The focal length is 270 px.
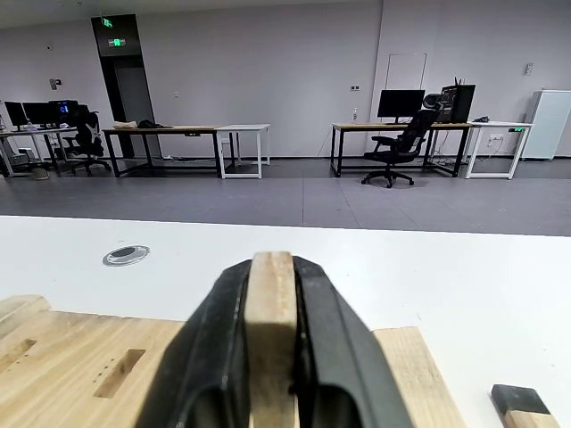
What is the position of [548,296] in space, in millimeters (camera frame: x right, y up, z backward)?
(231, -51, -232)

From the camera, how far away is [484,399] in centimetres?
15.4

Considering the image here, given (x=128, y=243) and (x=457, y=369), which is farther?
(x=128, y=243)

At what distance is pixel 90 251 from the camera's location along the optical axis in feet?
1.07

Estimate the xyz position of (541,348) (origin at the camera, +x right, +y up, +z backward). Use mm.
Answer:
(182, -78, -187)

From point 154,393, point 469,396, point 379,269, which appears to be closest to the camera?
point 154,393

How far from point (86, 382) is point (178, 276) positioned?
0.455 feet

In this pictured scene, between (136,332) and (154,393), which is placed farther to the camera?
(136,332)

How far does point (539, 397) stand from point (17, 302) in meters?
0.38

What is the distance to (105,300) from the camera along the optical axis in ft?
0.80

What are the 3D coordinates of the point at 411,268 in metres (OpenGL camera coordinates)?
(0.132, -0.033, -0.275)

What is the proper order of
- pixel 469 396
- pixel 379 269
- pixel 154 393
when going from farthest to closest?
pixel 379 269
pixel 469 396
pixel 154 393

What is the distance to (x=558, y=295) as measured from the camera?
9.11 inches

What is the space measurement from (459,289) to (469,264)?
0.05 m

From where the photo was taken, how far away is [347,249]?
0.31m

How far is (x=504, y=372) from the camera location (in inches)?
6.74

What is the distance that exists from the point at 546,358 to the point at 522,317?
39mm

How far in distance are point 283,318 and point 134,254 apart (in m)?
0.30

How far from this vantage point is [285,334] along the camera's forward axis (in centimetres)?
6.4

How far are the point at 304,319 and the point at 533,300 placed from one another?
10.54 inches

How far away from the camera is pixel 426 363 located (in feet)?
0.51

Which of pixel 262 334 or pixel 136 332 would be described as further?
pixel 136 332

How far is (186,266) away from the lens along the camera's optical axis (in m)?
0.29
